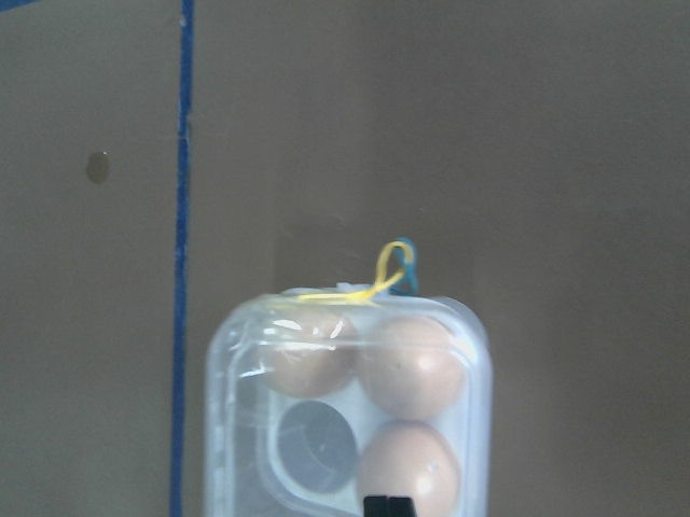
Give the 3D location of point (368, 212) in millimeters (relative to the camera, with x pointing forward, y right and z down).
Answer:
(257, 11, -23)

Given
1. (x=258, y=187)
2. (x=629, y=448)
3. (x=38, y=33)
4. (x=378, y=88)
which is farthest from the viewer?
(x=38, y=33)

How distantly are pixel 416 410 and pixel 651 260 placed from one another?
117 millimetres

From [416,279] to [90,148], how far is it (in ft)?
0.819

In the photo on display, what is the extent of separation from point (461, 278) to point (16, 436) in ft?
1.203

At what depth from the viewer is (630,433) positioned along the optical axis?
0.208m

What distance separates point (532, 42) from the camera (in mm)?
223

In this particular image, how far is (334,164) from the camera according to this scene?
10.45 inches

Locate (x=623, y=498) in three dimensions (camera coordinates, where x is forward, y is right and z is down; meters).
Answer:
(0.209, 0.117, 0.102)

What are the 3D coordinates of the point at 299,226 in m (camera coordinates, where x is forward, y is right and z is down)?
(0.275, -0.026, -0.017)

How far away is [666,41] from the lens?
0.201 m

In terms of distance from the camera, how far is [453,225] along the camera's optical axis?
23.9 centimetres

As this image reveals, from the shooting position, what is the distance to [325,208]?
26.8 cm

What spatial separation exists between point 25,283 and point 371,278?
28.3 cm

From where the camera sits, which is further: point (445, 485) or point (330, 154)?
point (330, 154)

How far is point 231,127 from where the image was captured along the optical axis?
29.4 centimetres

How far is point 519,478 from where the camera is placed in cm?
22.7

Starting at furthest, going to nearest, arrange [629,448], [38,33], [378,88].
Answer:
[38,33]
[378,88]
[629,448]

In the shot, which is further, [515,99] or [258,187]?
[258,187]

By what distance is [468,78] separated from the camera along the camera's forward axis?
0.235 meters

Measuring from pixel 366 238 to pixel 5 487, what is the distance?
1.192ft

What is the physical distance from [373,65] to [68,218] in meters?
0.245

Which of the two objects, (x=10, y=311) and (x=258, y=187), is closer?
(x=258, y=187)
